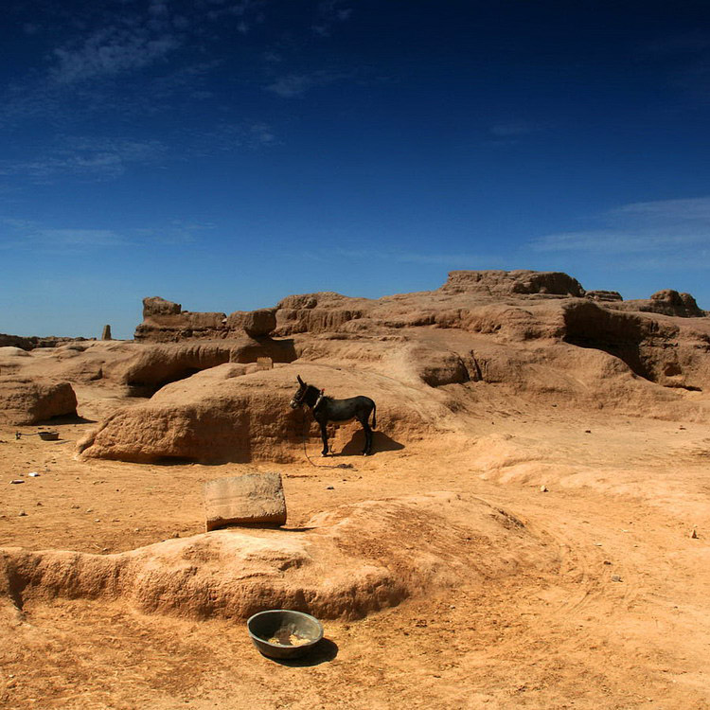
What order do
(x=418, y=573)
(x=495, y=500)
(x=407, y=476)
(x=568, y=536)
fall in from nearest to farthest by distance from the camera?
(x=418, y=573)
(x=568, y=536)
(x=495, y=500)
(x=407, y=476)

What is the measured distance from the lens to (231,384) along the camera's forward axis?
11.7 meters

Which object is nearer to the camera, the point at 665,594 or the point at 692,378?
the point at 665,594

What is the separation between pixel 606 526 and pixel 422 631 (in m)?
3.47

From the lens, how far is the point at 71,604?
4133 millimetres

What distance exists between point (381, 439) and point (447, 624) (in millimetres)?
6952

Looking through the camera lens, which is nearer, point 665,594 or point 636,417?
point 665,594

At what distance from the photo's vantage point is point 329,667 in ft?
12.1

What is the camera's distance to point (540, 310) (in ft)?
53.7

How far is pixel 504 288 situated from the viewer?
21.0 meters

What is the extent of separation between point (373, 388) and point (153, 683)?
9133 mm

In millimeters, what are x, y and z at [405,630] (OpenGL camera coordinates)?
(362, -1967, -4227)

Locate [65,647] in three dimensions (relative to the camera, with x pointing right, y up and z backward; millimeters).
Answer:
(-1769, -1787, -3615)

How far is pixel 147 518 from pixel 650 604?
491 cm

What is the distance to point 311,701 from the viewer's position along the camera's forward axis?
3.29 metres

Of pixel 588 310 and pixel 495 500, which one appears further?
pixel 588 310

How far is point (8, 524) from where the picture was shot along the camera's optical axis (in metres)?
5.86

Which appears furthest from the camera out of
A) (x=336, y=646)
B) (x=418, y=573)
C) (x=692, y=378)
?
(x=692, y=378)

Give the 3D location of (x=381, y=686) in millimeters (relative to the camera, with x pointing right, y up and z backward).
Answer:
(153, -1955, -3482)

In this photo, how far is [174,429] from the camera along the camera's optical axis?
34.9ft

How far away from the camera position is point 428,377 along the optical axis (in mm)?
13156

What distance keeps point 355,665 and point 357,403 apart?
24.0 feet

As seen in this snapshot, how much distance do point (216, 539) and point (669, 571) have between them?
416 cm
